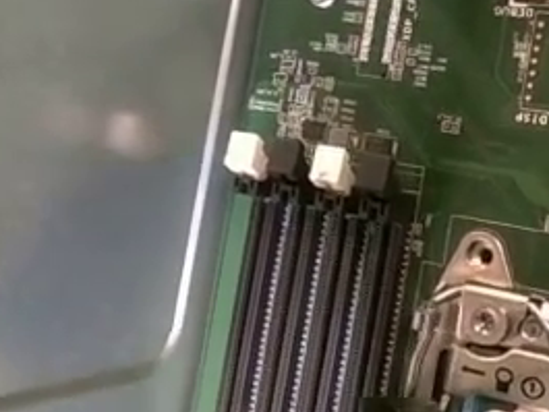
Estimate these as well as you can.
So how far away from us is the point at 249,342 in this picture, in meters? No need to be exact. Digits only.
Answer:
0.19
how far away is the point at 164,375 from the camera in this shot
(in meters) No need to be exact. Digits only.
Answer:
0.19
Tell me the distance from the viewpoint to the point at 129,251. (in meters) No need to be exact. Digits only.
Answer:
0.17
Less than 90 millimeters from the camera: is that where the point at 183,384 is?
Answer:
no
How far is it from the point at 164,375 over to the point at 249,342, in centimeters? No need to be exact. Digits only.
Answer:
2
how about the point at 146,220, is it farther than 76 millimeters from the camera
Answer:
yes
